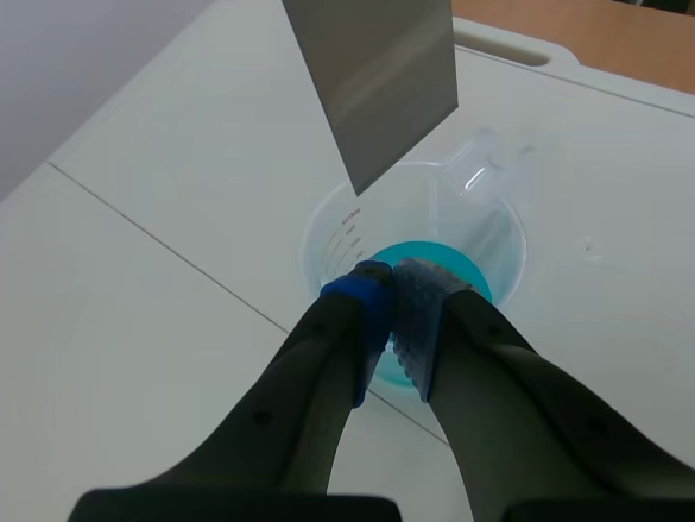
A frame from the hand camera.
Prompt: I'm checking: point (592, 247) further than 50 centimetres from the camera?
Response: no

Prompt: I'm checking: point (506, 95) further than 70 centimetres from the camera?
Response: no

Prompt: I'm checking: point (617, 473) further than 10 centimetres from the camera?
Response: no

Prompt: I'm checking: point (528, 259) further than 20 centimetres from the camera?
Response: yes

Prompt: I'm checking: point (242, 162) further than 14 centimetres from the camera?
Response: yes

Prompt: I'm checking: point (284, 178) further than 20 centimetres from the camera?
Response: yes

